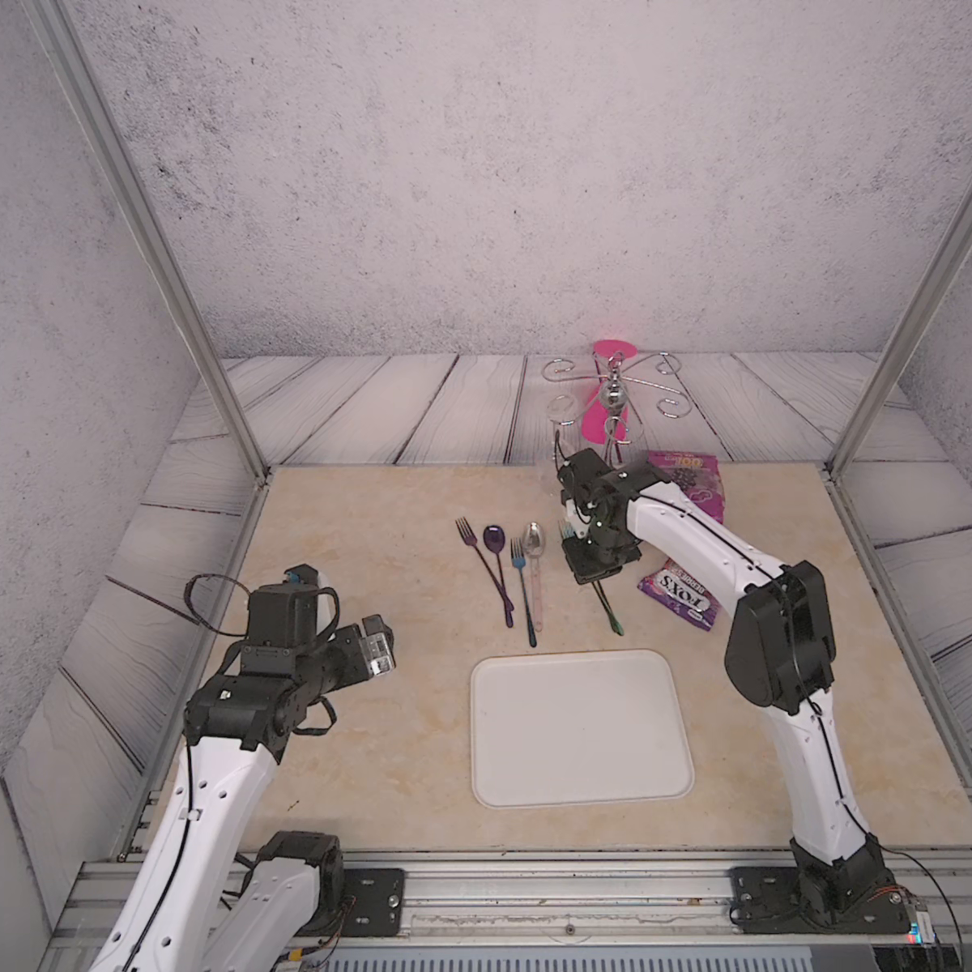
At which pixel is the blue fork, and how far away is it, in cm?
(517, 546), 110.0 cm
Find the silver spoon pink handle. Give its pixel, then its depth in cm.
(533, 539), 109.3 cm
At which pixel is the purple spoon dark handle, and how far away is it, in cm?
(494, 536), 110.9 cm
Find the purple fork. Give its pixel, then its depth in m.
(464, 528), 1.129 m
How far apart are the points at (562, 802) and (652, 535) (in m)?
0.398
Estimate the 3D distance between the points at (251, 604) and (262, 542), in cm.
60.3
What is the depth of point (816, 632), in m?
0.592
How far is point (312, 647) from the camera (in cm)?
60.2
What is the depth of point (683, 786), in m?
0.833
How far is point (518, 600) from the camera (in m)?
1.034
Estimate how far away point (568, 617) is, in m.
1.014
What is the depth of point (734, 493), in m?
1.197
